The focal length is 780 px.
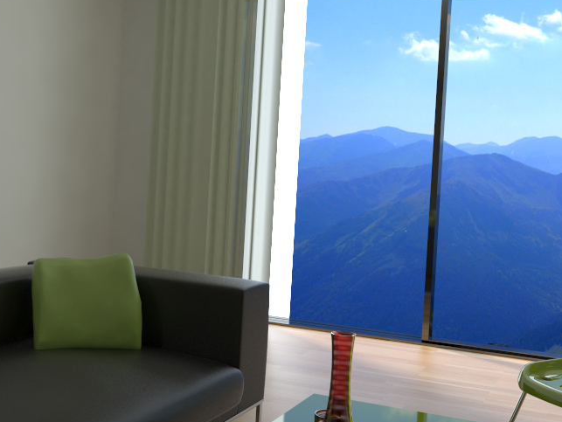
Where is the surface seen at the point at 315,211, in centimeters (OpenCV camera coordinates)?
(50, 0, 1111)

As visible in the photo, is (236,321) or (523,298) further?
(523,298)

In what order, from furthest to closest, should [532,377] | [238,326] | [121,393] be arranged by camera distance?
[238,326] → [532,377] → [121,393]

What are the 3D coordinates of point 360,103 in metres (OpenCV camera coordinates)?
(1.14, -1.55, 11.08)

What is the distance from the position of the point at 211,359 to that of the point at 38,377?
68cm

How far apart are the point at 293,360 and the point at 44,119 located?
2292 millimetres

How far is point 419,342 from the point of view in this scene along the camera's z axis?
4961mm

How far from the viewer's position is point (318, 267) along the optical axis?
440 inches

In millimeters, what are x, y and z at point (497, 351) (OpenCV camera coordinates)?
(1344, 871, 4815)

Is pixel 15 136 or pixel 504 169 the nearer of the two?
pixel 15 136

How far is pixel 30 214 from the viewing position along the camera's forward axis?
5061 mm

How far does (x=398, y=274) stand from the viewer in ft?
36.6

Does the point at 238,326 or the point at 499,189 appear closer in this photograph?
the point at 238,326

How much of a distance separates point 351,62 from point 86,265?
8598mm

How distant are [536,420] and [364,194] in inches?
304

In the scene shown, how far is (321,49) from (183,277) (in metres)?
8.41

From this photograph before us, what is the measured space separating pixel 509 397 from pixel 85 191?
3.23 metres

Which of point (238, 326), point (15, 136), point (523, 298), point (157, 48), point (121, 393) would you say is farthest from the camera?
point (523, 298)

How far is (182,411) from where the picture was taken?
2435 millimetres

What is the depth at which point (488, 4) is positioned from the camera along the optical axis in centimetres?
1070

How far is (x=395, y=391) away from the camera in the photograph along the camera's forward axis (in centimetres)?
386

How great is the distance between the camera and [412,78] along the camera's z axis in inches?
433

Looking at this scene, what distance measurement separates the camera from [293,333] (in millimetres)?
5113
